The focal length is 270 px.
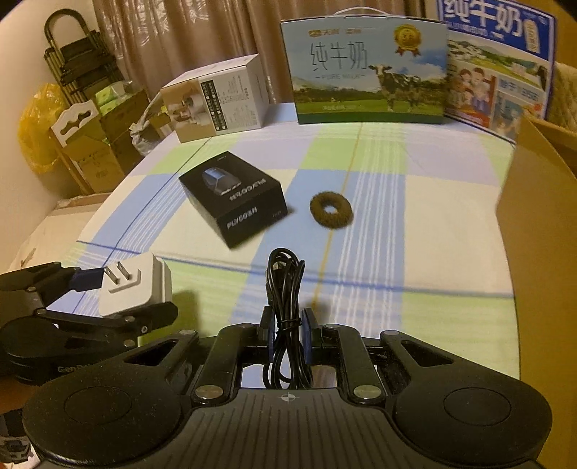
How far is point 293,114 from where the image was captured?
1.632ft

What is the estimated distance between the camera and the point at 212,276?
0.264m

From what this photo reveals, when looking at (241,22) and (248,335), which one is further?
(241,22)

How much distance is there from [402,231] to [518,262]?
0.414ft

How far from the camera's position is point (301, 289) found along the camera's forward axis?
237 millimetres

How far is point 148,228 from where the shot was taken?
33.9cm

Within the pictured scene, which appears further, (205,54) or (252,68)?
(205,54)

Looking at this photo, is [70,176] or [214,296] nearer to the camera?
[214,296]

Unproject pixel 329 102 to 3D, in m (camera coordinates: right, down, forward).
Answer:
(0.070, -0.256, 0.417)

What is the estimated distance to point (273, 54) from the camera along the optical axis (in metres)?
1.097

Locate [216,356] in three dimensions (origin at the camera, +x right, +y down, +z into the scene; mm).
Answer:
(-21, 31, 72)

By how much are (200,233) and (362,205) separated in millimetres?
192

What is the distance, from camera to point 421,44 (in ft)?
0.973

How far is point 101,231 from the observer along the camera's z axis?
36.2 cm

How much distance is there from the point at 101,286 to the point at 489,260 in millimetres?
371

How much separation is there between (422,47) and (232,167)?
36.0cm

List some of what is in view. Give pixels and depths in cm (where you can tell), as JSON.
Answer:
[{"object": "brown fuzzy ring", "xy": [331, 210]}, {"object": "bundled black cable", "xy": [285, 277]}, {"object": "open cardboard box", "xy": [541, 216]}, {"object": "black shaver box", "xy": [234, 196], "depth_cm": 26.9}]

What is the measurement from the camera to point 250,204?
0.869 ft
